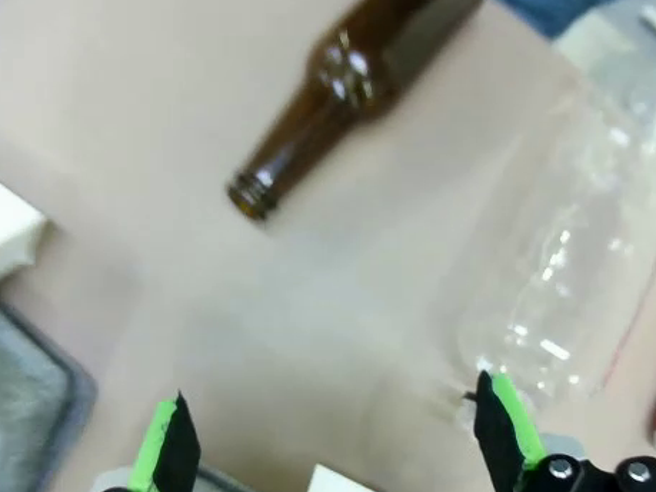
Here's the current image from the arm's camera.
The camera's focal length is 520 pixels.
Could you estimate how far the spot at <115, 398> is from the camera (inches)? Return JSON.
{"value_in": 10}
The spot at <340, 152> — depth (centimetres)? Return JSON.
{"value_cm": 30}
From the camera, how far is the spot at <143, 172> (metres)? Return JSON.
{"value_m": 0.30}
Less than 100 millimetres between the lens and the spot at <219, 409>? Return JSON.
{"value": false}
